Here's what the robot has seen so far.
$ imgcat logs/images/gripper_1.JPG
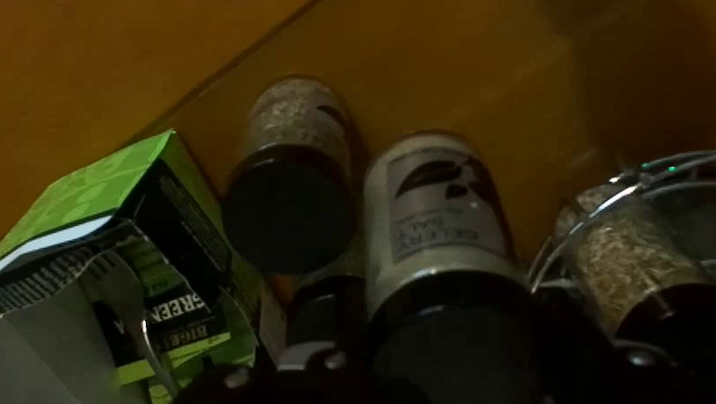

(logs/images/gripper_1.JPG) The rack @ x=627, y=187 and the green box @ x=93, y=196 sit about 21.7cm from each other.
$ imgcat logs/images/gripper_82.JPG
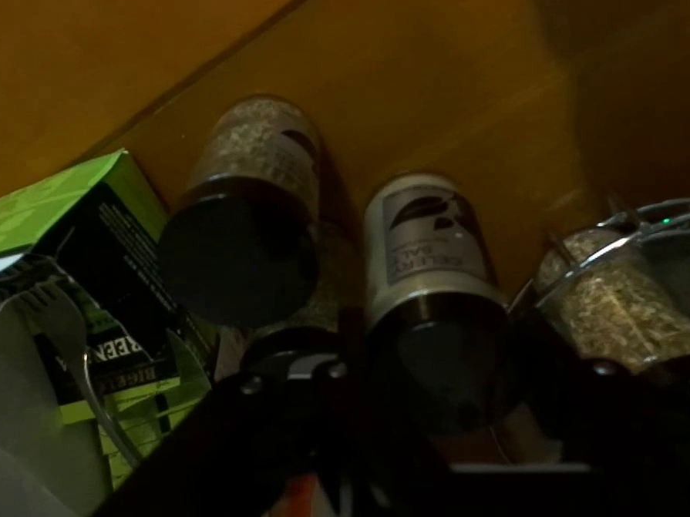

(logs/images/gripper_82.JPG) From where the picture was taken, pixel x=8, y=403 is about 21.5cm away.
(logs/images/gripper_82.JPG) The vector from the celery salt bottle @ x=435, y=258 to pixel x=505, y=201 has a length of 9.3cm.
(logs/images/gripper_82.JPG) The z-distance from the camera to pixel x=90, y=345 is 22.6cm.
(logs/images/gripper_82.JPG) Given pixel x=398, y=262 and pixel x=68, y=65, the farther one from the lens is pixel x=68, y=65.
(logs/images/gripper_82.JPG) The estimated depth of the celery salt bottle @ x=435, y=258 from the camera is 16.8cm.
